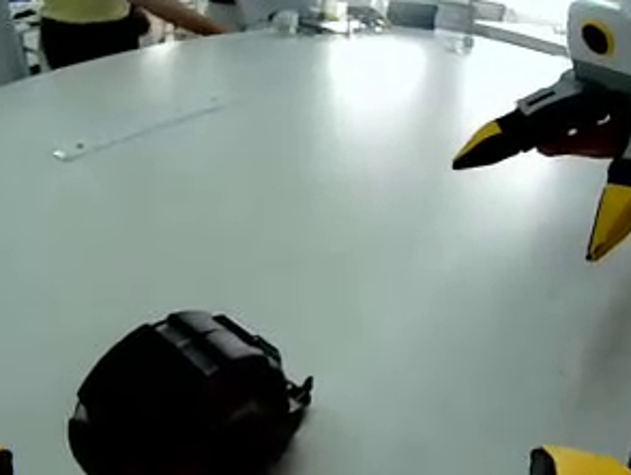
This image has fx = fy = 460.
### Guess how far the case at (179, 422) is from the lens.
Looks like 12.7 centimetres.

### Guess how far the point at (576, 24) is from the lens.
Looks like 24.5 centimetres.

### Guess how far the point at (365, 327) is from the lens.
Looks like 28.4 centimetres.

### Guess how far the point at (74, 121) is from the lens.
Looks like 61.0 centimetres.

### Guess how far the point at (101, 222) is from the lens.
Looks like 37.2 centimetres.

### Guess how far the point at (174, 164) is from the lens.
Looks like 47.7 centimetres.

